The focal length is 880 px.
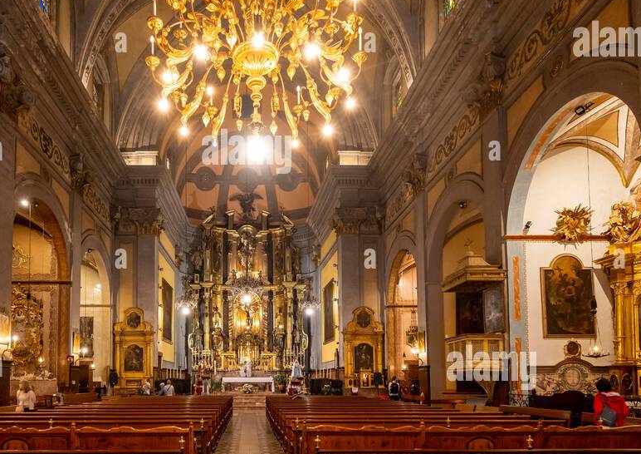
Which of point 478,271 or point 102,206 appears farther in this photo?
point 102,206

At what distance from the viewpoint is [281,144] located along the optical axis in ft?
111

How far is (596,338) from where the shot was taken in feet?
55.1

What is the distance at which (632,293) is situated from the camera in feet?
52.2

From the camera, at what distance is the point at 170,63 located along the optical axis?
34.8 ft

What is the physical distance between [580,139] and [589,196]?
43.2 inches

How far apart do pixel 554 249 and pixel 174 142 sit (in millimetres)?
17531

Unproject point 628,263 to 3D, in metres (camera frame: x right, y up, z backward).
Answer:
(5.29, -0.61, -15.80)

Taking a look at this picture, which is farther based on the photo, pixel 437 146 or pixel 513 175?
pixel 437 146

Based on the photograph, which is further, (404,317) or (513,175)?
(404,317)

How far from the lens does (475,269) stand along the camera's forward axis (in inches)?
631

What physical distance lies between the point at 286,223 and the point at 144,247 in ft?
35.7

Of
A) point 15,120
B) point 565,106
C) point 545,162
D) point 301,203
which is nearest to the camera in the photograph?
point 565,106

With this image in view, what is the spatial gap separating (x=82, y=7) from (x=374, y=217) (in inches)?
417

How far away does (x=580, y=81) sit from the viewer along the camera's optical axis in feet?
34.8

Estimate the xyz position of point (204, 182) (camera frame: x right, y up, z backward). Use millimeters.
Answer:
(-4853, 1859, -36708)

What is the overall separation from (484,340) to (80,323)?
10534 mm

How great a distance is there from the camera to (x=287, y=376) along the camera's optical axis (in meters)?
33.8

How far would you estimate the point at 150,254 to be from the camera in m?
25.5

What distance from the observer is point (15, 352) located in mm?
18263

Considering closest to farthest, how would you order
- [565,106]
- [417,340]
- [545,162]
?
1. [565,106]
2. [545,162]
3. [417,340]

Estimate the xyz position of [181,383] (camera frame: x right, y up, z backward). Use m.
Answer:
(-4.56, -5.12, -28.88)

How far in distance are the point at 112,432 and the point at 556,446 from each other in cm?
364
